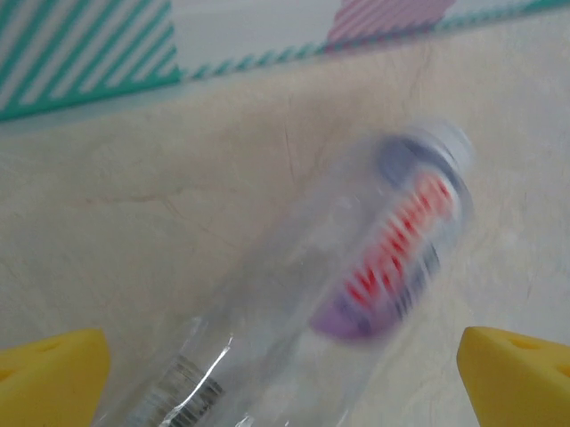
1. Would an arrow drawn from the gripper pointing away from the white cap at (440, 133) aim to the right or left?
left
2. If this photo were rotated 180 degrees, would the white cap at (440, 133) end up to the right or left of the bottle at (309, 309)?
left
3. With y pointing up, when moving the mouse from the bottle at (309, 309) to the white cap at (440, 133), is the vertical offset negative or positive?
positive
